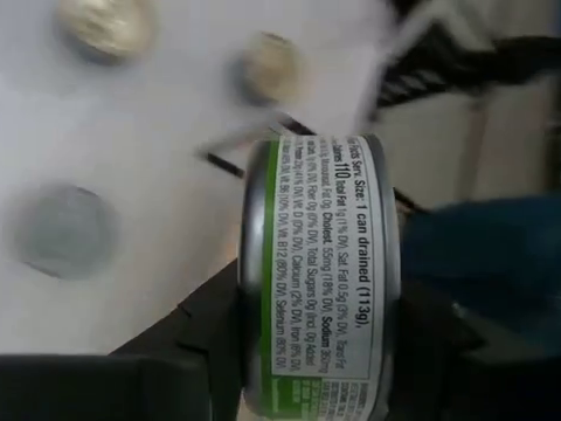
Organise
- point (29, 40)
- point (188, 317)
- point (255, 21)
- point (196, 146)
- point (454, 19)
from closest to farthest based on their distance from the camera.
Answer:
point (188, 317) < point (29, 40) < point (196, 146) < point (255, 21) < point (454, 19)

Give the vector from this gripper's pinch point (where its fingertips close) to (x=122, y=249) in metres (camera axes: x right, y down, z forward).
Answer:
(-0.180, 0.023, 0.297)

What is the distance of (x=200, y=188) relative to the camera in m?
0.46

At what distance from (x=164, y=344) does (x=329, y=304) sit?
0.04 meters

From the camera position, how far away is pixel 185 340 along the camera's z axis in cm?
6.1

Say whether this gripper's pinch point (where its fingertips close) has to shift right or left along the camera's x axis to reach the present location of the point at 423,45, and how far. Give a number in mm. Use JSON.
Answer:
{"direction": "right", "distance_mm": 277}

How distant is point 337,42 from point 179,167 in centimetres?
34.5

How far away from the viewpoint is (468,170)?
2286mm

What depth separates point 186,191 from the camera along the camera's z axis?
0.45 m

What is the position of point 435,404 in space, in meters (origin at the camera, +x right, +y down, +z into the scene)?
(0.027, 0.033, 0.065)

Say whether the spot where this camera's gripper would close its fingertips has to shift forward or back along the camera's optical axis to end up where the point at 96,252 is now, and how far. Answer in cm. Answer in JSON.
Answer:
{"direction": "forward", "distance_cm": 24.9}

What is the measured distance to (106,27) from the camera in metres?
0.36

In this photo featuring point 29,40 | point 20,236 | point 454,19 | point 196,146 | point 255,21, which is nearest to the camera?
point 20,236

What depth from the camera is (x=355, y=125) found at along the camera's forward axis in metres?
0.63

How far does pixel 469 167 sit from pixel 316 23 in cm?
201.6

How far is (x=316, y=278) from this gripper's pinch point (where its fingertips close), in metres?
0.03

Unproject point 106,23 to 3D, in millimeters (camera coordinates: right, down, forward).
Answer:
(-170, -182, 362)

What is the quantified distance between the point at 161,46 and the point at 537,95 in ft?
10.52

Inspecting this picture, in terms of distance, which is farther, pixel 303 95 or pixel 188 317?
pixel 303 95

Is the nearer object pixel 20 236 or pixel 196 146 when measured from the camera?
pixel 20 236

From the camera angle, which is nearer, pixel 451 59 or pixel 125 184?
pixel 125 184

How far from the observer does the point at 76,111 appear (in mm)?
383

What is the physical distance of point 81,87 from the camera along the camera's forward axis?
38.6 centimetres

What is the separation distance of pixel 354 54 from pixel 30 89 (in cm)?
48.1

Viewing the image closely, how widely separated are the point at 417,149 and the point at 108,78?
1855mm

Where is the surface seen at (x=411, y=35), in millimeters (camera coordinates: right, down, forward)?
(229, -306, 670)

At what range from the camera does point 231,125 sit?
49.3 cm
